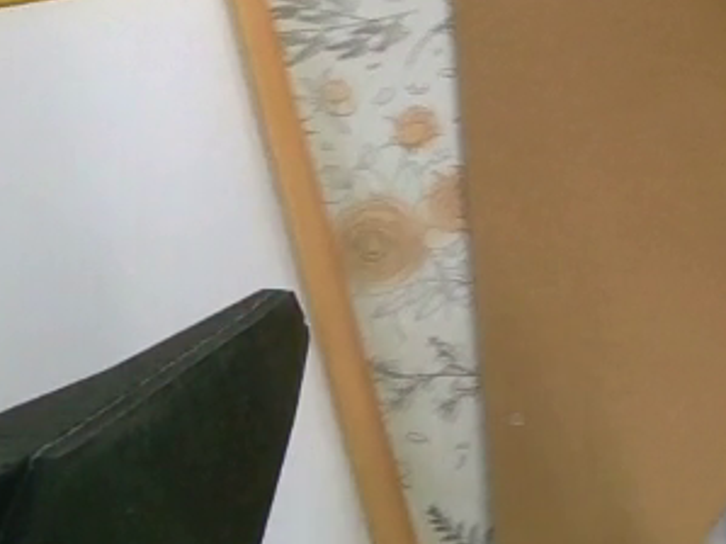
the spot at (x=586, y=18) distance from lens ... 48 cm
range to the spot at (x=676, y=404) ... 43 cm
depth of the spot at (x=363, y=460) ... 41 cm
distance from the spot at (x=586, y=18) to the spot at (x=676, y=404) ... 19 cm
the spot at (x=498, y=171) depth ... 46 cm
